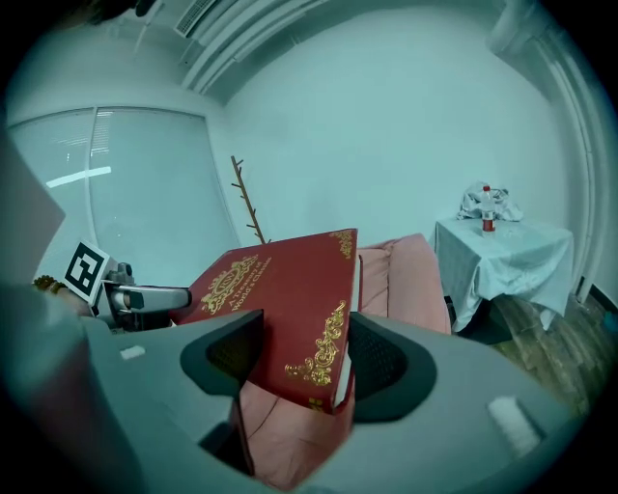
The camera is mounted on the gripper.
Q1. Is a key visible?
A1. Nope

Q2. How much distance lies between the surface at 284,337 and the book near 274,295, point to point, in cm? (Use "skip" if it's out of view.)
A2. Around 3.5 cm, point to point.

